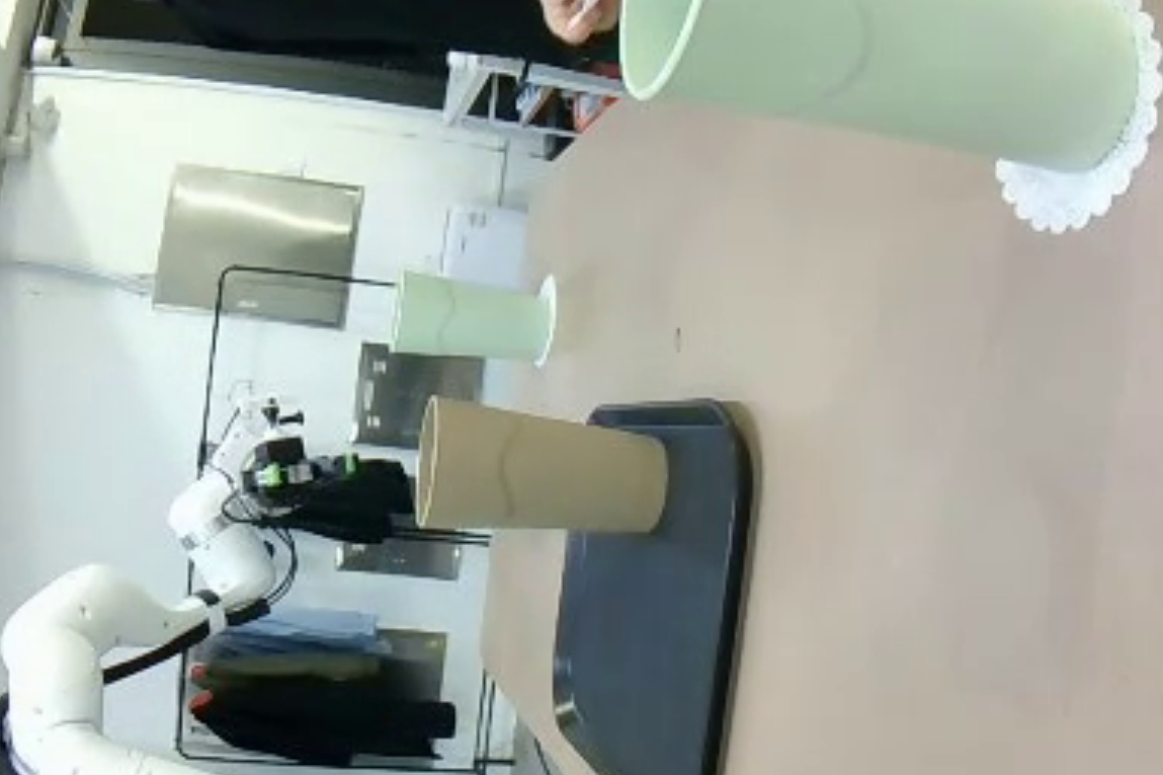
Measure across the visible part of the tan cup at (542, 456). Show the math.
Physical size ≈ 7.0 cm
Edge pixels: (541, 526), (543, 417)
Size in the image = √((543 − 541)² + (526 − 417)²) = 109 px
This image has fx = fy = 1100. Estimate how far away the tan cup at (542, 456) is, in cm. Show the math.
Distance = focal length × physical size / size in the image = 1100 × 7.0 / 109 = 70.6 cm
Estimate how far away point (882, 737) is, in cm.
44.4
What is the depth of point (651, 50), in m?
0.34
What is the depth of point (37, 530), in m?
4.25
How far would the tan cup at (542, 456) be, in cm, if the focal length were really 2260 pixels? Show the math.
Distance = focal length × physical size / size in the image = 2260 × 7.0 / 109 = 145.1 cm
